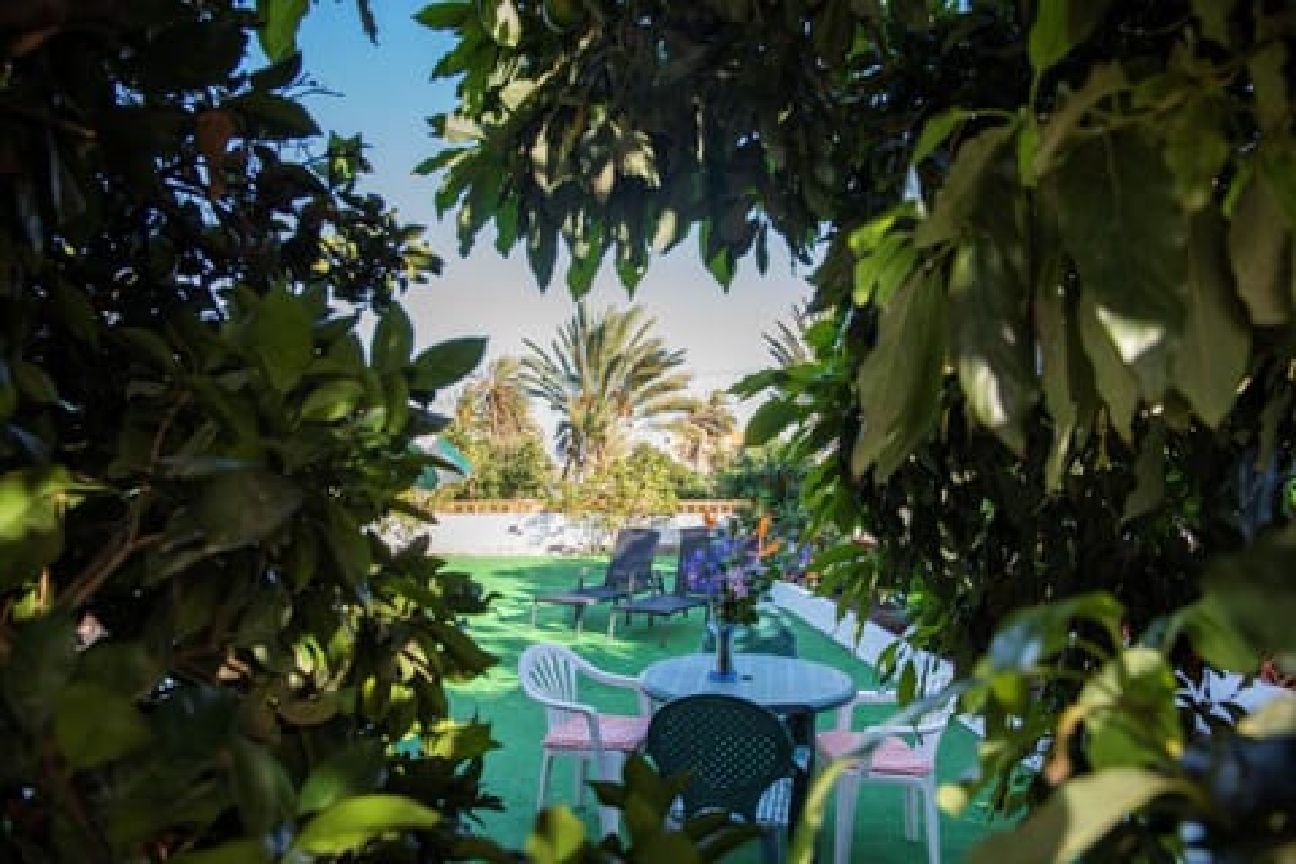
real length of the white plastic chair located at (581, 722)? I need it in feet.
Roughly 2.6 feet
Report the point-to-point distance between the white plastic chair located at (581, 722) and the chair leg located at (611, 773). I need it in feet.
Roughly 1.1 feet
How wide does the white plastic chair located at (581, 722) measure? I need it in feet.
Roughly 1.5 feet
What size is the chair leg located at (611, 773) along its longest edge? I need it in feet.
Roughly 1.1 feet
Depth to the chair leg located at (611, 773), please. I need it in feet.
Roughly 14.4 feet
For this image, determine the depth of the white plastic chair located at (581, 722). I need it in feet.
Roughly 15.3 feet
